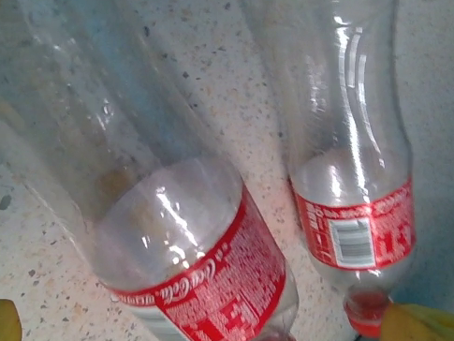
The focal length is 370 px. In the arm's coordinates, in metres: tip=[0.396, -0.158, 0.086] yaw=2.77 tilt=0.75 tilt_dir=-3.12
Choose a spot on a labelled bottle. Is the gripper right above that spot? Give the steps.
Labelled bottle: at (319, 19)
Where the gripper would land: (156, 293)
Offset right in the image ≈ 0.085 m
Offset up in the image ≈ 0.089 m
Image right, in the arm's axes = (cos(yaw), sin(yaw)) = (cos(2.77), sin(2.77)) = (-0.932, 0.363)
Image up, in the arm's axes = (-sin(yaw), cos(yaw)) = (-0.363, -0.932)
Move = offset right * image right + offset up * image up = 0.085 * (-0.932, 0.363) + 0.089 * (-0.363, -0.932) = (-0.112, -0.052) m
Goal = tip + move = (0.396, -0.158) + (-0.112, -0.052) = (0.284, -0.210) m
Length of the move = sqrt((-0.112)^2 + (-0.052)^2) = 0.123 m
Lined up (within 0.02 m)? 0.123 >= 0.02, so no
